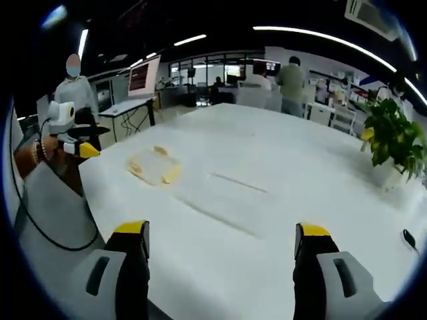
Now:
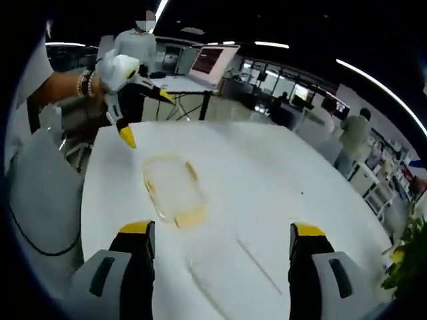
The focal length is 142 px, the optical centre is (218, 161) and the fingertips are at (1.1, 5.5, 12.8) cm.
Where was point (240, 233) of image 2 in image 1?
[215, 170]
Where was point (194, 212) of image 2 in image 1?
[173, 171]
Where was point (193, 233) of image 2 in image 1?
[178, 181]
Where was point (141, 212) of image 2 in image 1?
[137, 190]
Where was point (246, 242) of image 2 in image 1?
[223, 173]
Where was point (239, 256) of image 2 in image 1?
[220, 182]
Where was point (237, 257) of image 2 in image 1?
[218, 183]
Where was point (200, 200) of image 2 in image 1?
[174, 164]
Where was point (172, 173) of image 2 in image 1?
[148, 159]
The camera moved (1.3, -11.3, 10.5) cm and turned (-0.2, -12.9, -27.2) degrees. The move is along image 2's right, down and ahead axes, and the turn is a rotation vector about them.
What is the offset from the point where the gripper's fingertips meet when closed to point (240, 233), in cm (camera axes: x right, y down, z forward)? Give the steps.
In image 1: (215, 170)
Lens distortion: too large to triangulate
Depth by eye: about 25.3 cm
Right of the camera: about 4.3 cm
Down from the camera: about 14.2 cm
From the fingertips = (right, down, depth) - fingertips = (4.3, 14.2, 25.3) - (1.1, 5.5, 12.8) = (3.2, 8.7, 12.5) cm
Between the fingers? no
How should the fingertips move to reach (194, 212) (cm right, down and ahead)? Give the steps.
In image 1: (173, 171)
Lens distortion: too large to triangulate
Depth by eye: about 26.5 cm
Right of the camera: about -4.9 cm
Down from the camera: about 10.1 cm
From the fingertips = (right, down, depth) - fingertips = (-4.9, 10.1, 26.5) - (1.1, 5.5, 12.8) = (-6.0, 4.6, 13.7) cm
Between the fingers? no
